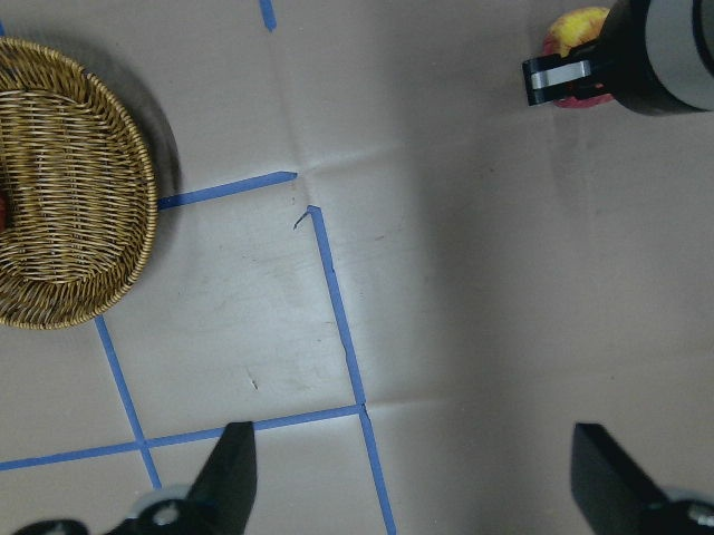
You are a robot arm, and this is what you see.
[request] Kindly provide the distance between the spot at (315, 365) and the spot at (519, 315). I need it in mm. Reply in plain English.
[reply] A straight line from the spot at (315, 365) to the spot at (519, 315) would be 199 mm long.
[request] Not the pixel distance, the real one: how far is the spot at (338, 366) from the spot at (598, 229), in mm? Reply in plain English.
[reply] The distance of the spot at (338, 366) from the spot at (598, 229) is about 269 mm.
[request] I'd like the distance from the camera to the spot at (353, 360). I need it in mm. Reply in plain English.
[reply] Measured from the camera, the spot at (353, 360) is 501 mm away.
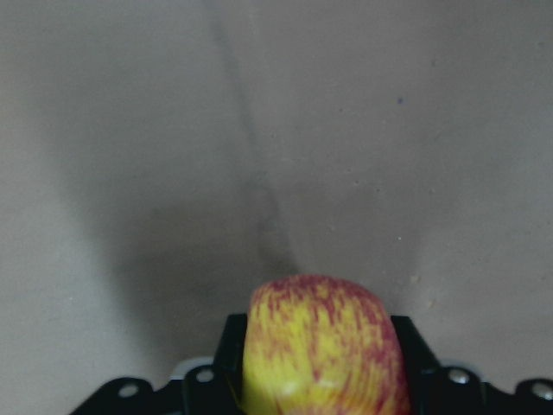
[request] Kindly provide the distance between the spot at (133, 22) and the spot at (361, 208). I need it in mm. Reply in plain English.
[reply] A straight line from the spot at (133, 22) to the spot at (361, 208) would be 114 mm long.
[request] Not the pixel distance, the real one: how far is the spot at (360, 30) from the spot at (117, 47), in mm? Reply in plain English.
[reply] The distance of the spot at (360, 30) from the spot at (117, 47) is about 92 mm.
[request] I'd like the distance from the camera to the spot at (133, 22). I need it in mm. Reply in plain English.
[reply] Measured from the camera, the spot at (133, 22) is 151 mm away.
